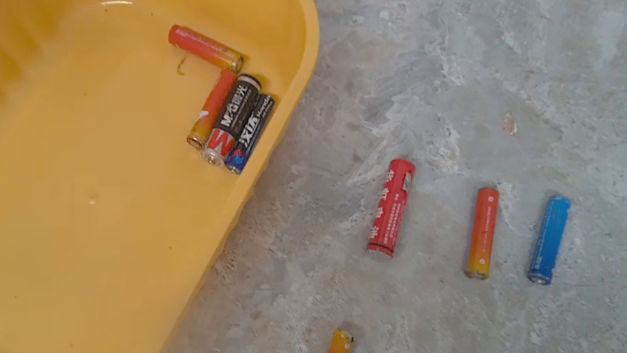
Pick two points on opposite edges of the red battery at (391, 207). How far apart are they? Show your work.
Actual span ≈ 4.7 cm
Edge pixels: (380, 251), (404, 159)
Span in the image = sqrt((404 - 380)^2 + (251 - 159)^2) = 95 px
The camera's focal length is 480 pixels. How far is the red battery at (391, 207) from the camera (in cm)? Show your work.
Depth = focal length * actual span / span in the image = 480 * 4.7 / 95 = 23.7 cm
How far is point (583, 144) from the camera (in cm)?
26.6
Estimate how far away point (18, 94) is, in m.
0.273
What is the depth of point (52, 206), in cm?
25.3
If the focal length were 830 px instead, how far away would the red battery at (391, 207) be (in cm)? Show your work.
Depth = focal length * actual span / span in the image = 830 * 4.7 / 95 = 41.1 cm
